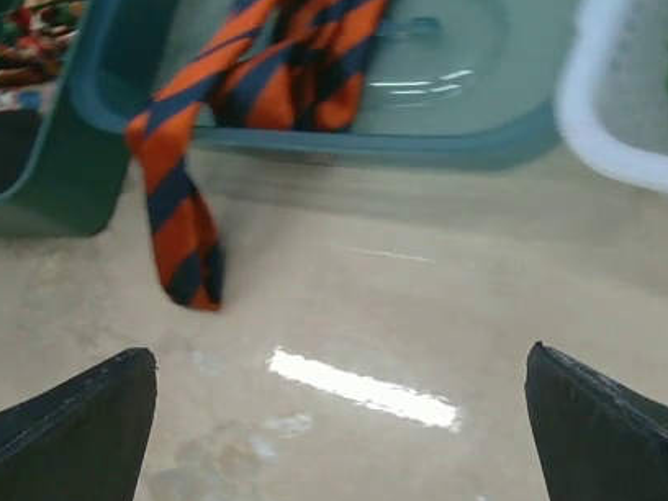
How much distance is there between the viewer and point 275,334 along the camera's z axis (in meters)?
0.390

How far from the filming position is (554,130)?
0.357m

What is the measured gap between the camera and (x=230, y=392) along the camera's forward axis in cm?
38.9

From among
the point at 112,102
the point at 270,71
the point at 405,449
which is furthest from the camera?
the point at 112,102

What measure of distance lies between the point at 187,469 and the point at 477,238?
0.715 feet

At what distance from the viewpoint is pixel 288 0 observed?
44.2 cm

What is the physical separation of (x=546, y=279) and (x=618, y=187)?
62 millimetres

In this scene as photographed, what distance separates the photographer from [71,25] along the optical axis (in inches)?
19.19

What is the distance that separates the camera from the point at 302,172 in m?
0.431

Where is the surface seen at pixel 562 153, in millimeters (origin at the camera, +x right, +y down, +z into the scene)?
(127, -54, 358)

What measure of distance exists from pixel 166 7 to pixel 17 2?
162mm

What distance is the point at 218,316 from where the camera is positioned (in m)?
0.414

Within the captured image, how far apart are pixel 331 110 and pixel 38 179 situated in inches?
7.71

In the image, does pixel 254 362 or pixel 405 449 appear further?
pixel 254 362

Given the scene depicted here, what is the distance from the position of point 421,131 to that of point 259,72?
0.344ft

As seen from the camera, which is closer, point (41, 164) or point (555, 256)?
point (555, 256)

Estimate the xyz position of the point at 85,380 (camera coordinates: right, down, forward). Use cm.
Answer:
(-4.6, 2.4, 11.7)

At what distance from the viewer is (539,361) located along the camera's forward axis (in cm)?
14.1

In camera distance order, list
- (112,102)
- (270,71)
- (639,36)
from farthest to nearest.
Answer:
1. (112,102)
2. (270,71)
3. (639,36)

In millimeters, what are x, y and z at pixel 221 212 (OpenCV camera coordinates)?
(-77, -26, 447)

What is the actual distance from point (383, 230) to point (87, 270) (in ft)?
0.770

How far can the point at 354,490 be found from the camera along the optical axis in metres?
0.333
